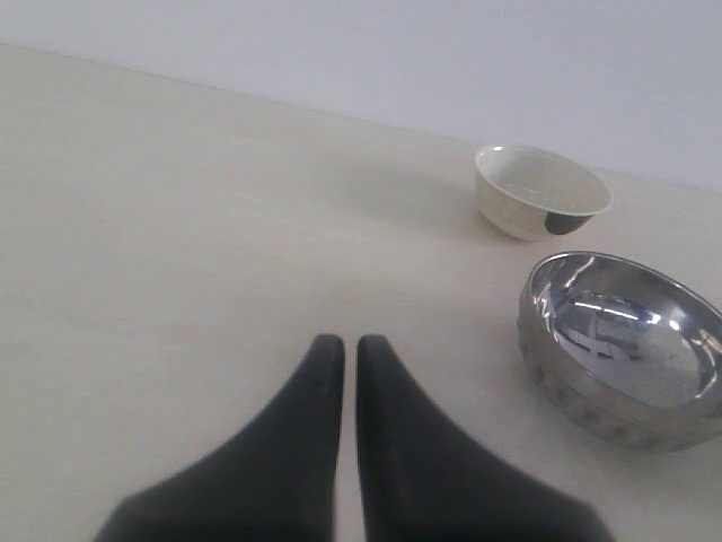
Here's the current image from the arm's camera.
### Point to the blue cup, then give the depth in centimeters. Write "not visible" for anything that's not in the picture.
not visible

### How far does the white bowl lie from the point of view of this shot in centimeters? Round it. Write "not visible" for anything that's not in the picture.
Approximately 54 centimeters.

